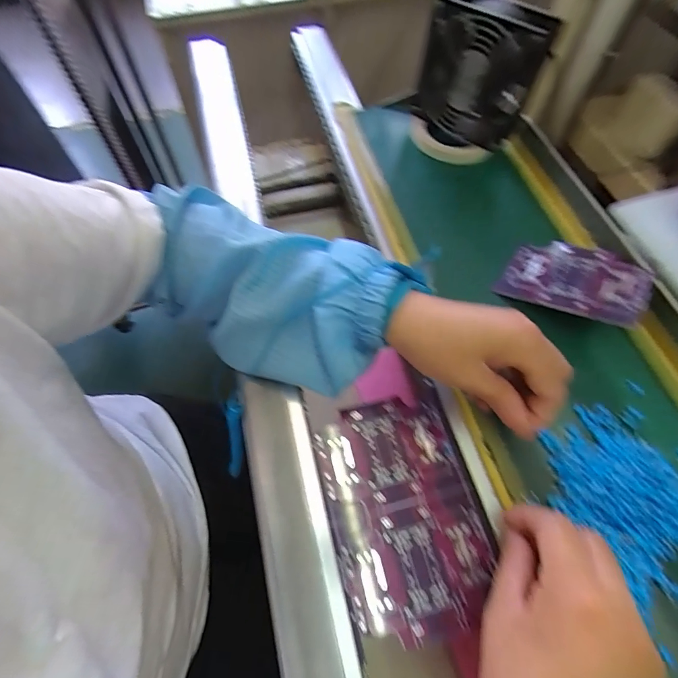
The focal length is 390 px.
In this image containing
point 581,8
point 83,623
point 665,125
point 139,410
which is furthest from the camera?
point 665,125

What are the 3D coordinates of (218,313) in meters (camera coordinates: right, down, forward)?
(-0.106, -0.023, 0.339)

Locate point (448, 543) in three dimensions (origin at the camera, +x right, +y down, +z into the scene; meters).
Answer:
(0.078, 0.147, 0.288)

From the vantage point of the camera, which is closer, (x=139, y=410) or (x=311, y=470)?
(x=311, y=470)

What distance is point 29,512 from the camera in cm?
21.1

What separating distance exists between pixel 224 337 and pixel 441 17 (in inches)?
15.33

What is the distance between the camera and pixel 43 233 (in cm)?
22.7

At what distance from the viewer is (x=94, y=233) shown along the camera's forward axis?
26.0cm

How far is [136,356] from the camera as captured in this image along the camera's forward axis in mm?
1026

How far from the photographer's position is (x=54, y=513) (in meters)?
0.22

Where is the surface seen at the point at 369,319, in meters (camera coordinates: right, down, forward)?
(0.020, -0.013, 0.261)

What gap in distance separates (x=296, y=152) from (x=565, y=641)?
62.8 centimetres

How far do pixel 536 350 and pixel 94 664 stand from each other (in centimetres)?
32.6

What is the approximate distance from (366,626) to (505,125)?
1.657ft

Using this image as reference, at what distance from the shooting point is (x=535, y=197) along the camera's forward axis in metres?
0.48

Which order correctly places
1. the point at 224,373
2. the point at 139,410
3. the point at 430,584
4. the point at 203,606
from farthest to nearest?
the point at 224,373 → the point at 139,410 → the point at 203,606 → the point at 430,584

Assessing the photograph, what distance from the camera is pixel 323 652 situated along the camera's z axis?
24.8cm

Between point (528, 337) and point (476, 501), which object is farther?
point (476, 501)

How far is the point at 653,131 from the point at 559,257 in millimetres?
581

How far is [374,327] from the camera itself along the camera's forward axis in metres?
0.26

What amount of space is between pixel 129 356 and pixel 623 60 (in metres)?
1.26

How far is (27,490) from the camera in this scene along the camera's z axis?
21.2 centimetres

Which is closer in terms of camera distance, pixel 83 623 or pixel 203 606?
pixel 83 623
